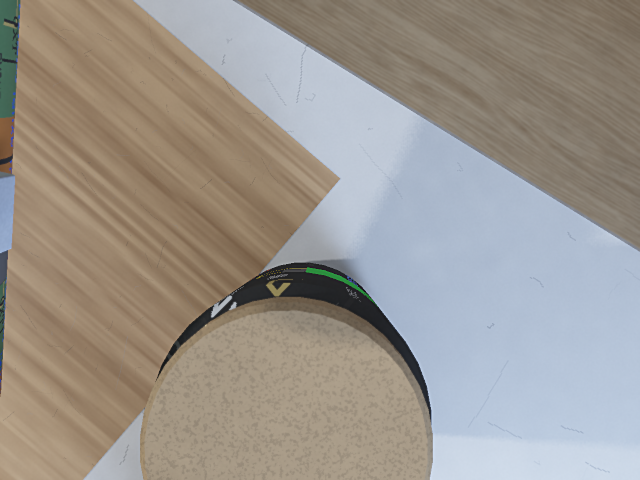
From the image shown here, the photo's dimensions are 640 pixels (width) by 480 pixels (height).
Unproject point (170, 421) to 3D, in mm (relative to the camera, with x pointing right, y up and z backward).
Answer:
(-40, -49, -137)

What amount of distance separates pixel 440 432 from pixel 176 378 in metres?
0.180

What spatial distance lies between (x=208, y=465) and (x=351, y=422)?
0.132 feet

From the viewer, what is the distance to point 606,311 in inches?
10.57

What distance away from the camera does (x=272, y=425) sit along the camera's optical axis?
5.38 inches

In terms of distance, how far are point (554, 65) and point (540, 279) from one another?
101.7cm

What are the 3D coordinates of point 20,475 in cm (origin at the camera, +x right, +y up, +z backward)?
(-15.9, -12.5, -26.9)

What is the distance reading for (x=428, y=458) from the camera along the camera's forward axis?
137 millimetres

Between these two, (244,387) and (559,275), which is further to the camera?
(559,275)

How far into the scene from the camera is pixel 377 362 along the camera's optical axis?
0.447ft

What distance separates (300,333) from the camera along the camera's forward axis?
136mm

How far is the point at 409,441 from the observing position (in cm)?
13.7

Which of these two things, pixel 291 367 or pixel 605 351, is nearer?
pixel 291 367

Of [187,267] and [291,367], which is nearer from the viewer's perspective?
[291,367]

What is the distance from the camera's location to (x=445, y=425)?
269 mm

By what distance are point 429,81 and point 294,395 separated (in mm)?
1081

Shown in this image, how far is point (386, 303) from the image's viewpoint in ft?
0.881

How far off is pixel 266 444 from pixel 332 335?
34 millimetres

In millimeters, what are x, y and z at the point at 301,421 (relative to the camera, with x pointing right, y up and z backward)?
(-5, -49, -137)

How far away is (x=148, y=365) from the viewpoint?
26.9cm

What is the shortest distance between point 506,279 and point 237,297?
0.550 ft
